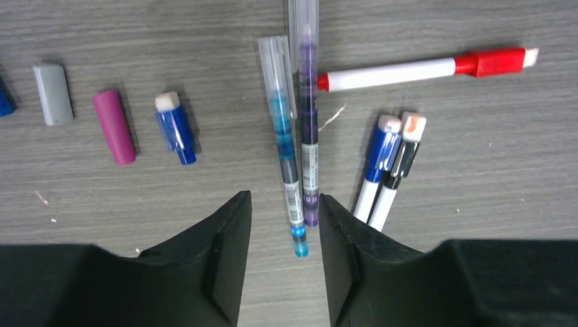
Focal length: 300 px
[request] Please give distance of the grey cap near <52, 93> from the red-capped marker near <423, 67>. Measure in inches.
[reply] 7.6 inches
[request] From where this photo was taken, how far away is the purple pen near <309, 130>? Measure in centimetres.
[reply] 16.3 centimetres
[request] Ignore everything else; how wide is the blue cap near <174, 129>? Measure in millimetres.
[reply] 14 millimetres
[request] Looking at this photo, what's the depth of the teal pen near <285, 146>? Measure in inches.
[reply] 6.6 inches
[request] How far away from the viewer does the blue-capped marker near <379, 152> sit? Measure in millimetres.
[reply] 168 millimetres
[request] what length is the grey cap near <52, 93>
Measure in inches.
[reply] 1.2 inches
